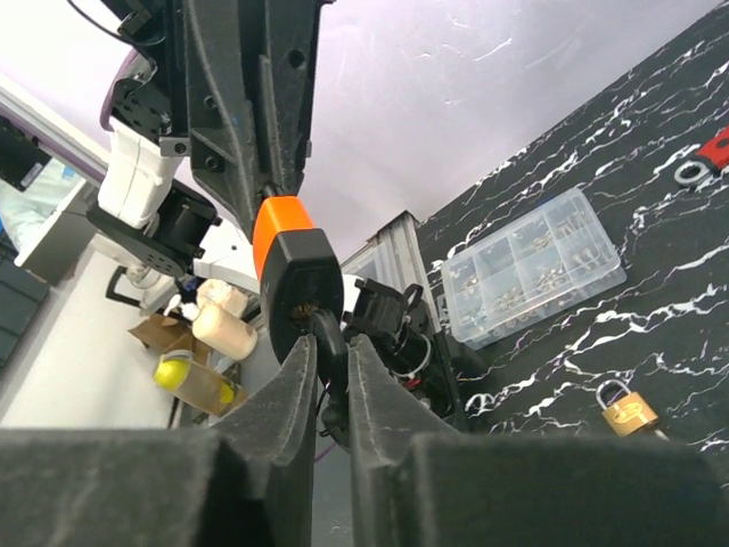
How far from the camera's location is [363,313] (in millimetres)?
585

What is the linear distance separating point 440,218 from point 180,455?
2.702 feet

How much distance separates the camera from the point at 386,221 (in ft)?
3.02

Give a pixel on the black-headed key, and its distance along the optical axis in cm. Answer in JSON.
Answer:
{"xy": [328, 339], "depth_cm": 14.0}

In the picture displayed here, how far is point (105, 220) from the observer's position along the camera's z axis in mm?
505

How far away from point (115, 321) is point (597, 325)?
2.73 meters

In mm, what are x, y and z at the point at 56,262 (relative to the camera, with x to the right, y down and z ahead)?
(-634, -22, 980)

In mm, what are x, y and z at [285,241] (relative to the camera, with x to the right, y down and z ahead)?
(-24, -10, 149)

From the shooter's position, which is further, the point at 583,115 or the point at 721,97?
the point at 583,115

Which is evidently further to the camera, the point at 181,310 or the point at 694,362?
the point at 181,310

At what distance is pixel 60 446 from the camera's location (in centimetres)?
3.2

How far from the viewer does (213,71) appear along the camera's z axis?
203 millimetres

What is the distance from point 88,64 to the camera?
675mm

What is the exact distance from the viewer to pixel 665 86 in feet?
2.19

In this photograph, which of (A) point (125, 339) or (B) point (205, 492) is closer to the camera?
(B) point (205, 492)

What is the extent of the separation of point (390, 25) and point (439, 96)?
13.1cm

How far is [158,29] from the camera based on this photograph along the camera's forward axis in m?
0.30

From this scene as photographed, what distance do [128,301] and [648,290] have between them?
5.475 ft
